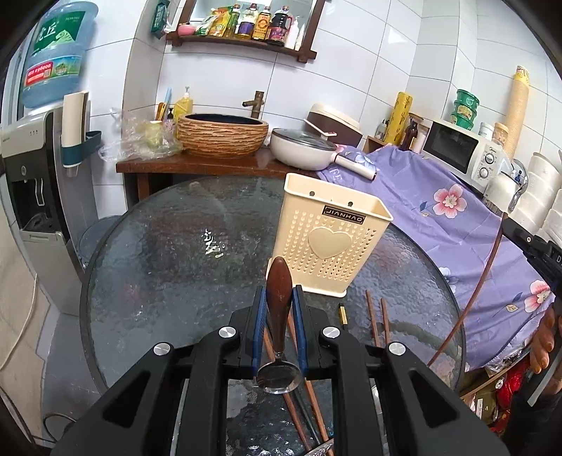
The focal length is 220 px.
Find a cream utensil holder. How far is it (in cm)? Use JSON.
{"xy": [330, 227], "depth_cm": 26.1}
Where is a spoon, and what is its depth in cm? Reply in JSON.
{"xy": [278, 377], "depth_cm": 8.3}
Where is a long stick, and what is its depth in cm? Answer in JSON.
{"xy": [291, 409], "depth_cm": 17.7}
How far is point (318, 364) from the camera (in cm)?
6.3
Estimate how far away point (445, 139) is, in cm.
76.6
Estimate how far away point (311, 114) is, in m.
0.963
